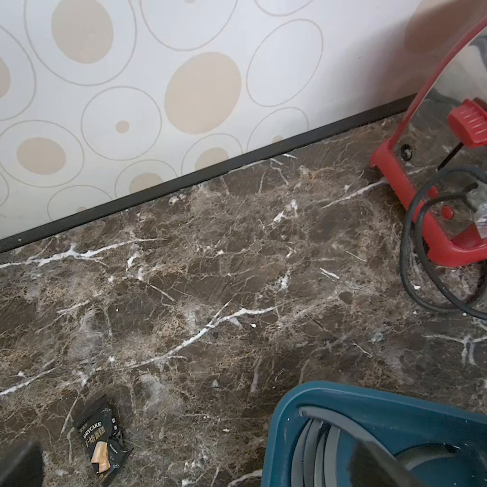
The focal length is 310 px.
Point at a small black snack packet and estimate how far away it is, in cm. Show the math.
Position in the image: (100, 430)
Opposite edges: (86, 449), (122, 433)
Size in the image = √((122 - 86)² + (449 - 433)²) = 39 px
True size ≈ 4.3 cm
Depth = focal length × true size / size in the image = 310 × 4.3 / 39 = 34.2 cm
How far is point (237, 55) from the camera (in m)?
0.378
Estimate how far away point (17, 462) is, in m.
0.083
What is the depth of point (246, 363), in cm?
38.5
